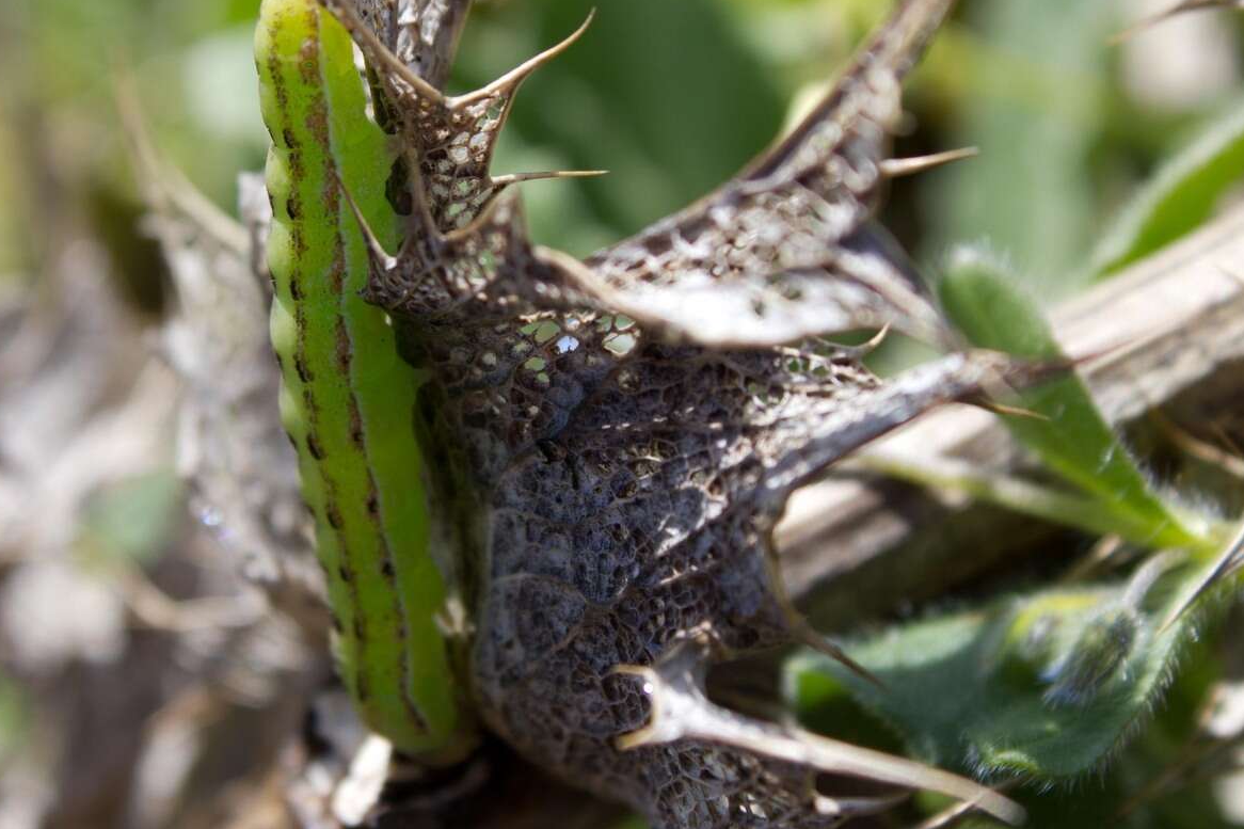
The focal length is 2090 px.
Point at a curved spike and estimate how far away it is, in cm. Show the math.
Location: (775, 742)
Endpoints: (610, 670), (1023, 813)
Apparent size = √((1023 - 610)² + (813 - 670)²) = 437 px
True size ≈ 1.5 cm
Distance from the camera = focal length × true size / apparent size = 2090 × 1.5 / 437 = 7.2 cm
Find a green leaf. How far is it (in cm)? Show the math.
Location: (1024, 674)
Endpoints: (785, 698), (1192, 638)
Apparent size = √((1192 - 785)² + (698 - 638)²) = 411 px
True size ≈ 1.6 cm
Distance from the camera = focal length × true size / apparent size = 2090 × 1.6 / 411 = 8.1 cm
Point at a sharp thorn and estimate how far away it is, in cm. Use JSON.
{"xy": [367, 33], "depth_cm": 7.1}
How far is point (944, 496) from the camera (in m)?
0.095
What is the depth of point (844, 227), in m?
0.075
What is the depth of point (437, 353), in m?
0.081
